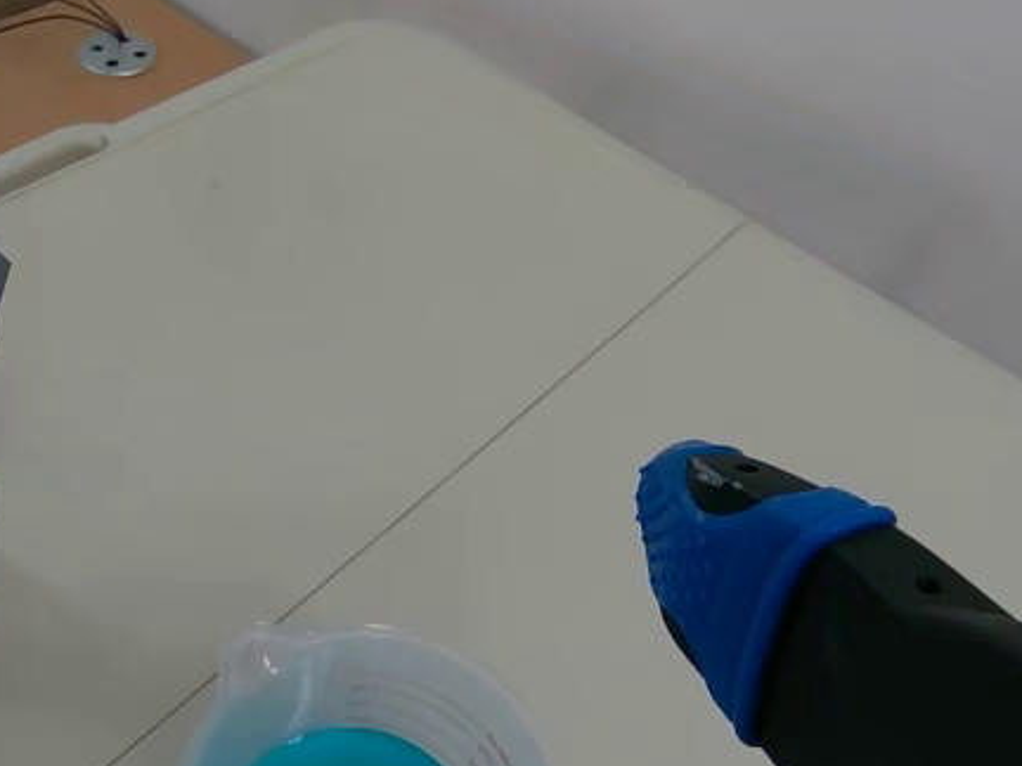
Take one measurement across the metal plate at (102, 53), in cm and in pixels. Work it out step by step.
Actual size ≈ 7.3 cm
Opposite edges: (79, 49), (153, 60)
Apparent size = sqrt((153 - 79)^2 + (60 - 49)^2) = 75 px
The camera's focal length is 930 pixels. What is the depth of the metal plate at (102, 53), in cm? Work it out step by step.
Distance from the camera = focal length * actual size / apparent size = 930 * 7.3 / 75 = 90.5 cm
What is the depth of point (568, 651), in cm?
33.3
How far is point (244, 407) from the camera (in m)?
0.385
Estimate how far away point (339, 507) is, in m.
0.360
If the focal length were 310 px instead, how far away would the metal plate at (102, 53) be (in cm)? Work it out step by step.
Distance from the camera = focal length * actual size / apparent size = 310 * 7.3 / 75 = 30.2 cm
